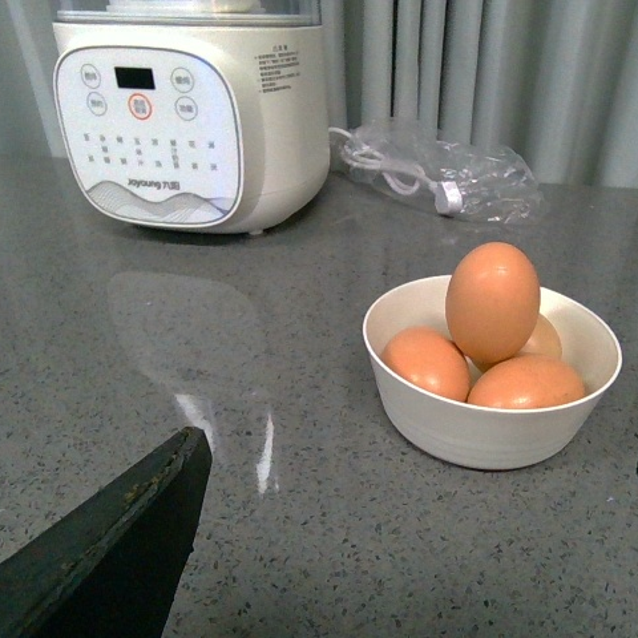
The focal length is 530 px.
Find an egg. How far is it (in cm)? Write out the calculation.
Pixel: (419, 352)
Edge pixels: (391, 340), (469, 379)
Apparent span = sqrt((469 - 391)^2 + (379 - 340)^2) = 87 px
True span: about 4.2 cm
Distance from the camera = focal length * true span / apparent span = 530 * 4.2 / 87 = 25.6 cm
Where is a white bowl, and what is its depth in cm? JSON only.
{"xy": [467, 435], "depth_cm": 21.7}
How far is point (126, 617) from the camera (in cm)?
7.5
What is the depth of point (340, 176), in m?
0.649
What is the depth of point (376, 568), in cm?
19.5
